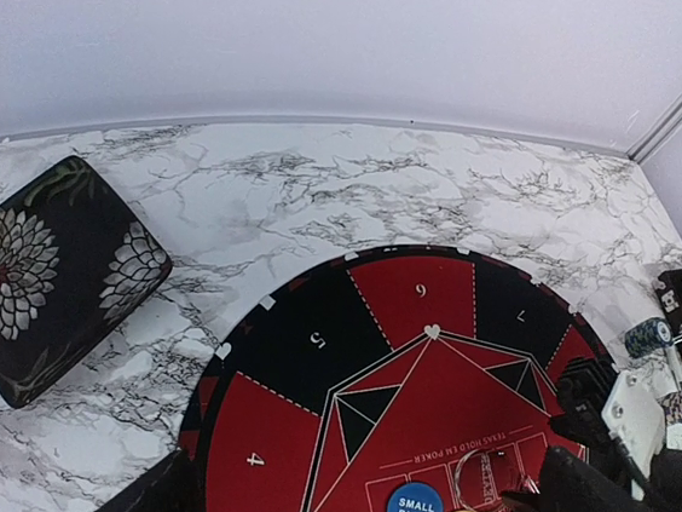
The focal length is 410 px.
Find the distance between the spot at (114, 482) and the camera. The z-distance from the camera to the spot at (114, 482) is 250 mm.
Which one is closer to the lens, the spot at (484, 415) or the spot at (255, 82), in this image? Comparing how far the spot at (484, 415) and the spot at (255, 82) are from the camera, the nearer is the spot at (484, 415).
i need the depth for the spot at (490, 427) The spot at (490, 427) sits 333 mm from the camera.
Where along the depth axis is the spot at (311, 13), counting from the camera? Along the camera's viewing axis, the spot at (311, 13) is 388 mm out.
